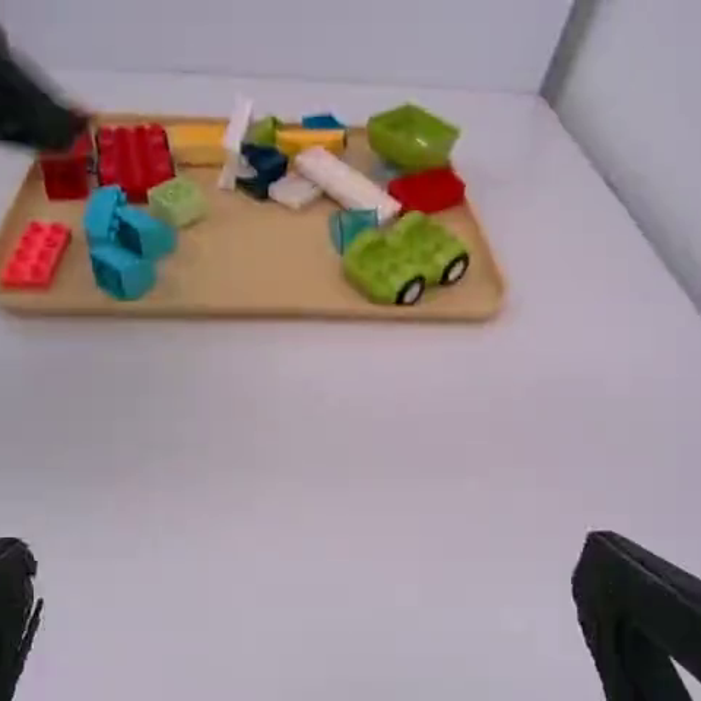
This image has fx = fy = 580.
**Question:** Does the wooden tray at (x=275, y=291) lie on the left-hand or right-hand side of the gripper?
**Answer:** Left!

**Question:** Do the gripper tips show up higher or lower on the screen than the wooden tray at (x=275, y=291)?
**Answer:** Lower

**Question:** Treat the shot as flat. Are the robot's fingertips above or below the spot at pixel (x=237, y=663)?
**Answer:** Above

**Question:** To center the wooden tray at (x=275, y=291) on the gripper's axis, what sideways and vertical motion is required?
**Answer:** 23 mm to the left, 68 mm down

